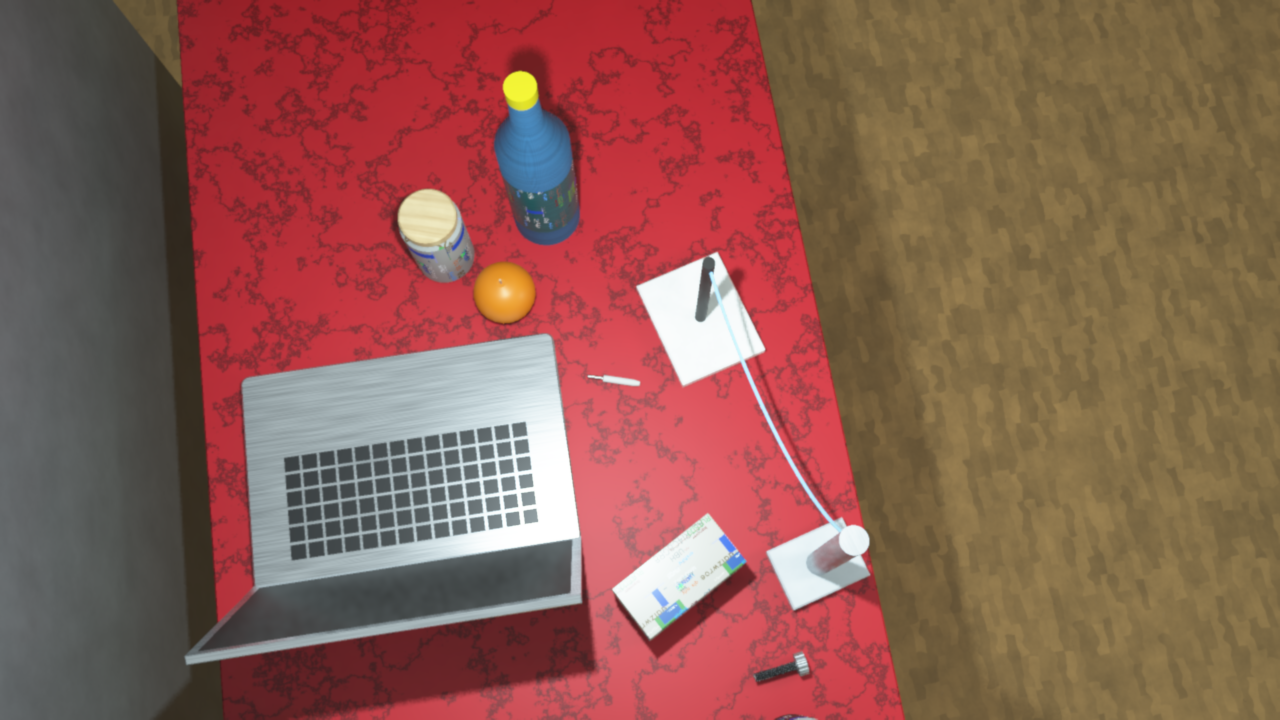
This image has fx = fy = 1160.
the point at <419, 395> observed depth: 126 centimetres
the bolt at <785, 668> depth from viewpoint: 118 centimetres
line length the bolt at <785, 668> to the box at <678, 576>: 15 centimetres
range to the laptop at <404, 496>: 123 centimetres
